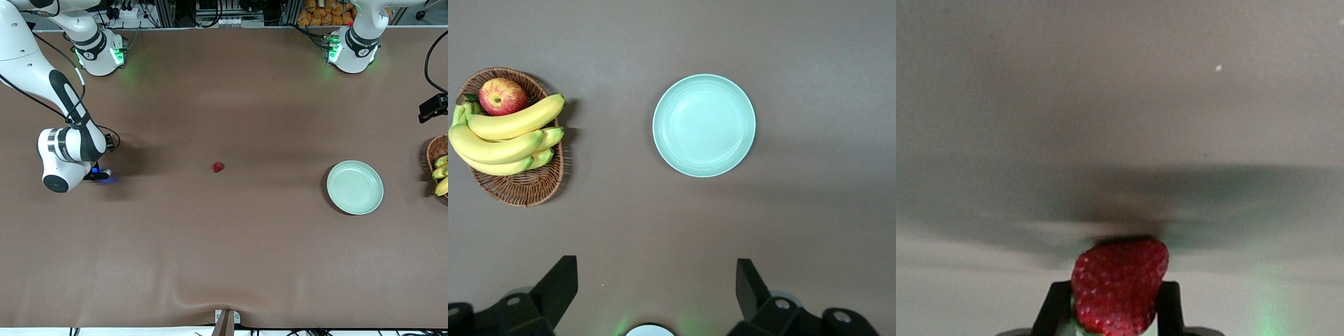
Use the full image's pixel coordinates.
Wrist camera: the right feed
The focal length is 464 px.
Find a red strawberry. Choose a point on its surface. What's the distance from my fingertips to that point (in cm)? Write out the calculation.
Where the fingertips would meet: pixel (1114, 305), depth ≈ 16.4 cm
Red strawberry: pixel (1120, 282), depth ≈ 14.1 cm
Ahead = object depth - fingertip depth = 14.1 - 16.4 = -2.3 cm
Right of the fingertips ≈ 0.3 cm
Down from the fingertips ≈ -1.5 cm
Total distance = sqrt(ahead^2 + right^2 + down^2) = sqrt((-2.3)^2 + 0.3^2 + (-1.5)^2) = 2.8 cm
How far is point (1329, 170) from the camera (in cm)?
11.2
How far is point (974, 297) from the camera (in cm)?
22.4
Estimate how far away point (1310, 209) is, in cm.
12.8
